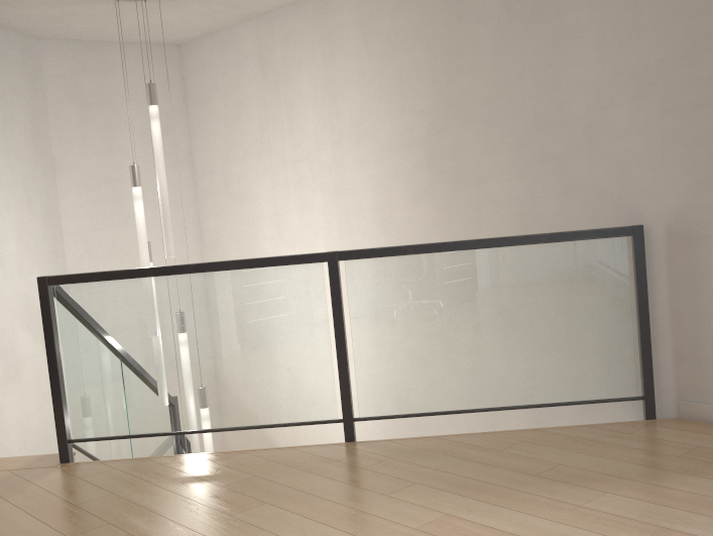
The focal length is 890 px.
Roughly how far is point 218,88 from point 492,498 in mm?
4881

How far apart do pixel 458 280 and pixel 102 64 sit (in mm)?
4281

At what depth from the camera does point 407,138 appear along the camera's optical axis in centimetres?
581

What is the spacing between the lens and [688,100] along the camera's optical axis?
4.24 metres

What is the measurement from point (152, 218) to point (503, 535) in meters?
5.25

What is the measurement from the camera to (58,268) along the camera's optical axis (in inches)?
283

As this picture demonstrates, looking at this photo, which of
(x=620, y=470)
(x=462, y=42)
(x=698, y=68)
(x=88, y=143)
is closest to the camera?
(x=620, y=470)

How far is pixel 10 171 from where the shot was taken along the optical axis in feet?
21.5

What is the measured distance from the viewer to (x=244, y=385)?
475 centimetres

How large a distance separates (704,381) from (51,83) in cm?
543

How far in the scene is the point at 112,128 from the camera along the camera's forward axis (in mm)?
7547

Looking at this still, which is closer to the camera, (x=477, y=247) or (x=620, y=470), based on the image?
(x=620, y=470)

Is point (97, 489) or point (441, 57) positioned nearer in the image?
point (97, 489)

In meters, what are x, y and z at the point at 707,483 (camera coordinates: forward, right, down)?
(3.57, 1.42, 0.87)

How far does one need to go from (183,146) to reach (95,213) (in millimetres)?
999

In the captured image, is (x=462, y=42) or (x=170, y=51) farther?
(x=170, y=51)

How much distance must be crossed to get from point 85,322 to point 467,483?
7.28 ft

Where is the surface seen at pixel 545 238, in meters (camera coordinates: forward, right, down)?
(4.49, 0.96, -0.15)

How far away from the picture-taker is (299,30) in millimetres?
6567

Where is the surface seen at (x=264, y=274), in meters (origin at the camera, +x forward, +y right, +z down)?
(4.68, -0.47, 0.03)

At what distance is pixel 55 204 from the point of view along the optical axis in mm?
7224

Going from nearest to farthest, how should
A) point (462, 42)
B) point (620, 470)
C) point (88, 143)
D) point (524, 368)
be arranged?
point (620, 470) → point (524, 368) → point (462, 42) → point (88, 143)

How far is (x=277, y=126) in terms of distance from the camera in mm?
6932
